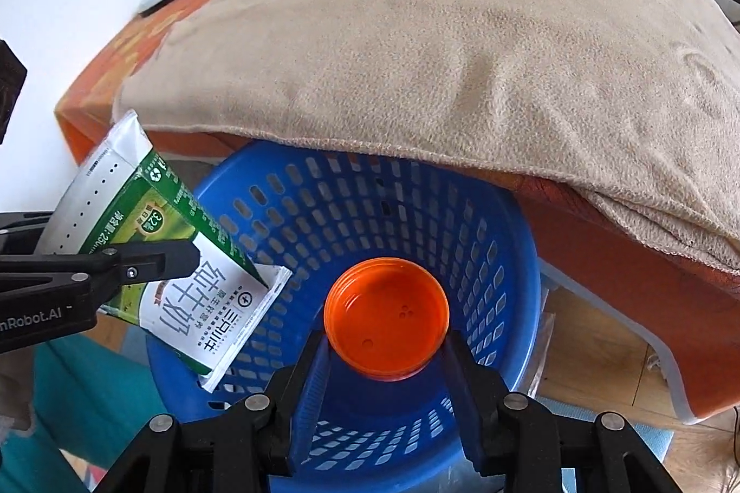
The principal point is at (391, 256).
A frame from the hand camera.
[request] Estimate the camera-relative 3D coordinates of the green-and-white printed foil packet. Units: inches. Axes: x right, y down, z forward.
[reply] (-4.6, -0.8, 4.1)
